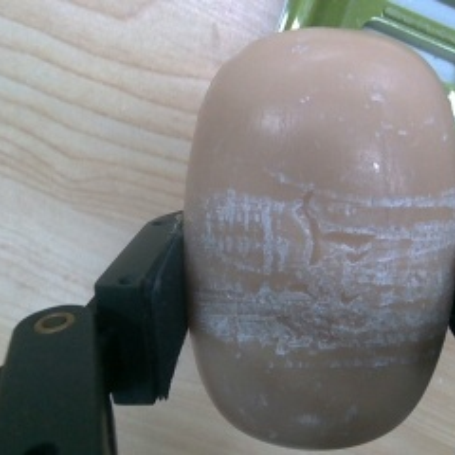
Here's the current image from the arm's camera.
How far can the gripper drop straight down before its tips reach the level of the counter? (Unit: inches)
2.2 inches
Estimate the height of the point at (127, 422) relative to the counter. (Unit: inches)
0.0 inches
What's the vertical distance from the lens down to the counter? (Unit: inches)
6.4 inches
